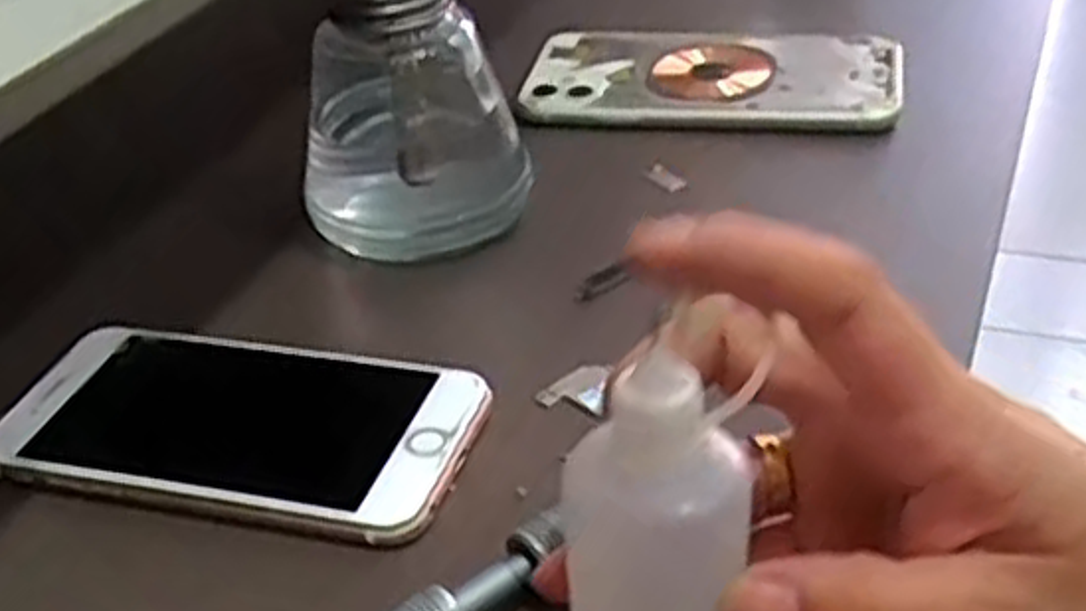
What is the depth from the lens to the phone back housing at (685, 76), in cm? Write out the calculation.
Opposite edges: (522, 81), (903, 88)
True size parallel to the image plane ~ 15.4 cm
Size in pixels = sqrt((903 - 522)**2 + (88 - 81)**2) = 381 px
Focal length ~ 1180 px
Depth = focal length * true size / size in pixels = 1180 * 15.4 / 381 = 47.7 cm
